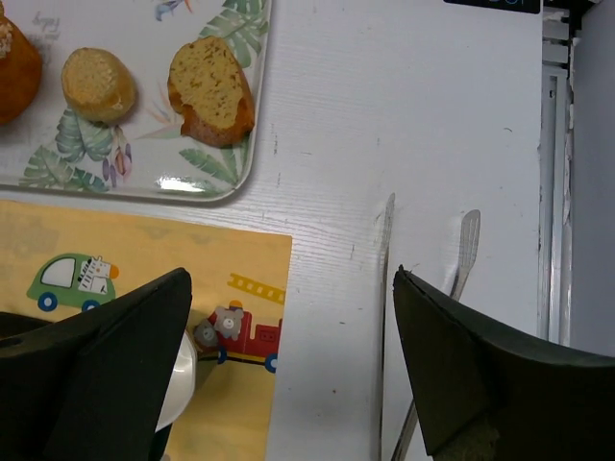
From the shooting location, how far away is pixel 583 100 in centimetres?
41.7

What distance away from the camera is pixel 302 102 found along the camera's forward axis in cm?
39.5

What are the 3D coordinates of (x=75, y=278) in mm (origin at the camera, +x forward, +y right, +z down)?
(361, -225, 41)

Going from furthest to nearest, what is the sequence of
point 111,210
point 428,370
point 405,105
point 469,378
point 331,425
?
point 405,105
point 111,210
point 331,425
point 428,370
point 469,378

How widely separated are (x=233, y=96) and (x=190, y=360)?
0.238 meters

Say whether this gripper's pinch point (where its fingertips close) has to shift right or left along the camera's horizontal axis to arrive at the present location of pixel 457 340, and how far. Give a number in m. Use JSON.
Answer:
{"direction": "right", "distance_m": 0.042}

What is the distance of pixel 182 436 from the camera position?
34.3cm

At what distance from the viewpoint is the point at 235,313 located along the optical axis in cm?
36.0

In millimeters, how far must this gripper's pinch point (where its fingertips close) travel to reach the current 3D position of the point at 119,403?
74

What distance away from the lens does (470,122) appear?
397 millimetres

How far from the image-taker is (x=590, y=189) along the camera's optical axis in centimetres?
40.0

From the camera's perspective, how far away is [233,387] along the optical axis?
0.350 metres

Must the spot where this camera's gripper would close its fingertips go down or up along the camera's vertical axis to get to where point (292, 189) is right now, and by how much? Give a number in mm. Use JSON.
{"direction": "up", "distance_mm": 63}

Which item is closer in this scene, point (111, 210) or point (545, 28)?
point (111, 210)

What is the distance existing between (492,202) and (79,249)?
417 mm

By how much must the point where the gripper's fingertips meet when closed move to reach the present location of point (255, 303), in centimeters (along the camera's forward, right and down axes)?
(21.3, -4.4, 4.9)

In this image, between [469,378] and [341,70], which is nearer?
[469,378]

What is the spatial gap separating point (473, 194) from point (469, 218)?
26 millimetres

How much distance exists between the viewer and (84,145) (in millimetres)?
375

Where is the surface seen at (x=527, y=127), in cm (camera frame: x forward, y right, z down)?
(39.8, 23.4, -11.6)

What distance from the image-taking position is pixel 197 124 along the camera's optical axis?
35.9 centimetres

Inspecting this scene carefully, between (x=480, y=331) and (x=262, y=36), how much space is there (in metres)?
0.398

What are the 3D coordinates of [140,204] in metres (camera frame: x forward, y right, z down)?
(0.374, -0.167, -0.032)

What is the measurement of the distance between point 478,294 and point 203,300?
269mm

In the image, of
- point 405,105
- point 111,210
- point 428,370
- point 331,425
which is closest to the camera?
point 428,370

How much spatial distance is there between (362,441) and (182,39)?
0.441 meters

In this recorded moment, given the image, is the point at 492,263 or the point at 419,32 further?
the point at 419,32
